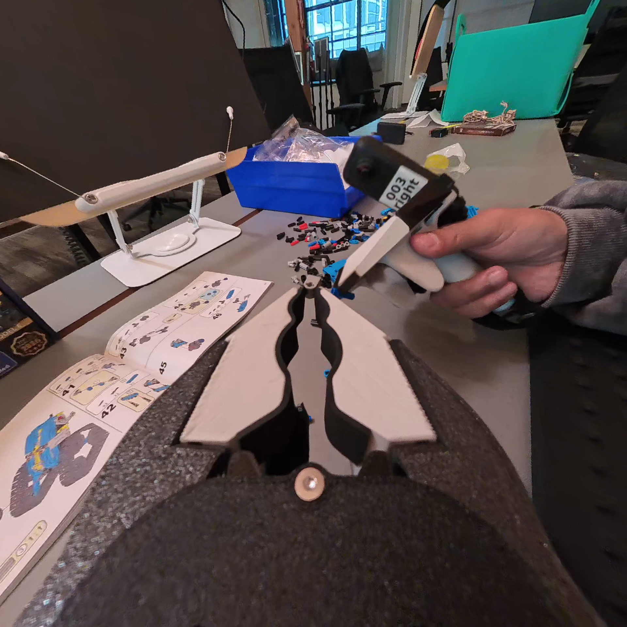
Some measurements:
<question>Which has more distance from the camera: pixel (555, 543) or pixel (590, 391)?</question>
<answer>Pixel (590, 391)</answer>
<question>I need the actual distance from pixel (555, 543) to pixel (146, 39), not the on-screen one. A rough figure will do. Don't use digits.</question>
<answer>Twenty-five inches</answer>
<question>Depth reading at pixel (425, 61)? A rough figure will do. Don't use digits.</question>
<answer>Forty-nine inches</answer>
